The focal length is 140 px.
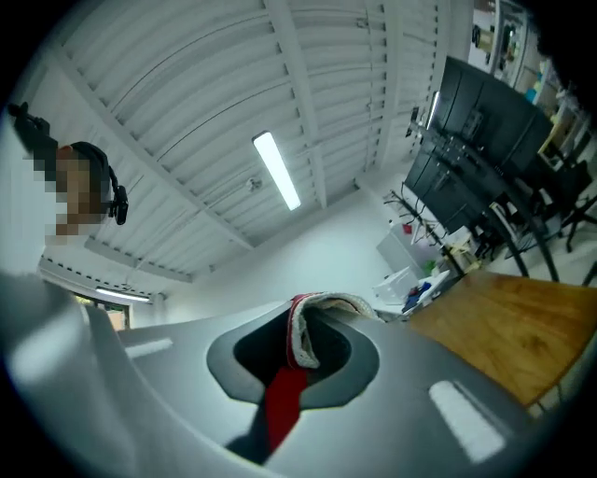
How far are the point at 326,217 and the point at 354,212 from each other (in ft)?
1.779

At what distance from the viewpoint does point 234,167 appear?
152.8 centimetres

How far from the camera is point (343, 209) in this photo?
2.645 m

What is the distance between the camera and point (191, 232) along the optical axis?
6.233 ft

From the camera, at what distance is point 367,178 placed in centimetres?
263.2

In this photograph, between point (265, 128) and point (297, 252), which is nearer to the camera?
point (265, 128)

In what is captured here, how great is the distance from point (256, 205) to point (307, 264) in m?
1.268

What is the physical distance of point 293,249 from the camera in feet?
8.211

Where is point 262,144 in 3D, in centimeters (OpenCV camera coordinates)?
(-33.8, -79.9, 111.2)

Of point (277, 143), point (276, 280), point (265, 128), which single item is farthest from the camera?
point (276, 280)

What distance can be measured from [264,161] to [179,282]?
120.94 inches

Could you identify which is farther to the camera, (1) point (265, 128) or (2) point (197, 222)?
(2) point (197, 222)

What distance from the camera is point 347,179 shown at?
8.795 ft

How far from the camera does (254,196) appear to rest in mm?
2008

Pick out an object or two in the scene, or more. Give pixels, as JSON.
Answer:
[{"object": "table", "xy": [514, 326]}]

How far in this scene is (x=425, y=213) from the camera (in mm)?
1910

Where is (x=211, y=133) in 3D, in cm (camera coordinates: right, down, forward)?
(-90.3, -101.3, 111.1)

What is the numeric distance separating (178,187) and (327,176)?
2.217 metres
